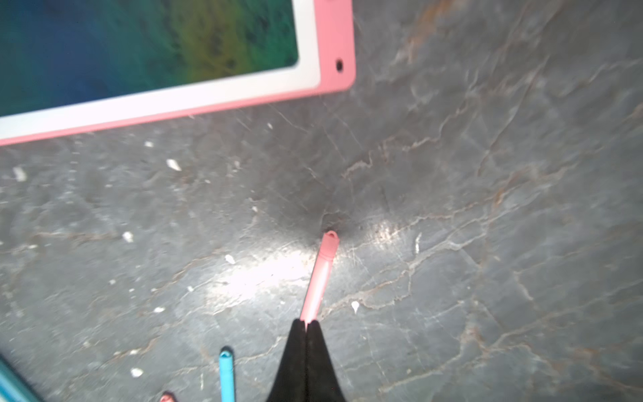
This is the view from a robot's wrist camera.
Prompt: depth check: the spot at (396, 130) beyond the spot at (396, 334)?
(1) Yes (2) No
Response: 2

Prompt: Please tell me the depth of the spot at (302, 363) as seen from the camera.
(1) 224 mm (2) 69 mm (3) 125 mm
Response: 2

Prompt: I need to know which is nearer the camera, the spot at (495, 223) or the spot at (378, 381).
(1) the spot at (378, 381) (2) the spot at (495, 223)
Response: 2

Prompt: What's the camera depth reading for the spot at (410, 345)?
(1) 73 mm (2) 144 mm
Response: 2

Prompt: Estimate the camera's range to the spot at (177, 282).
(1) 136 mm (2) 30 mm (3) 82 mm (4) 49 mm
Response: 1

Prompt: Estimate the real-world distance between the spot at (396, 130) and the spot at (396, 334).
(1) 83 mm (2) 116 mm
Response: 2

